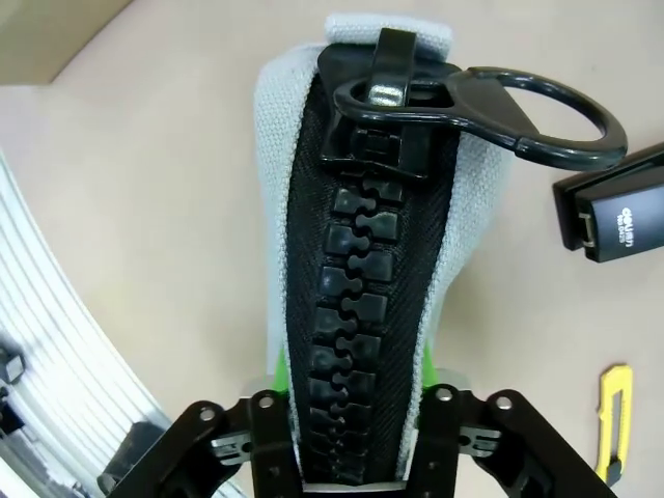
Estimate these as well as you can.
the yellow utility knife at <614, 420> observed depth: 19.2 cm
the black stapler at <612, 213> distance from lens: 11.9 cm
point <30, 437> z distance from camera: 45.6 cm
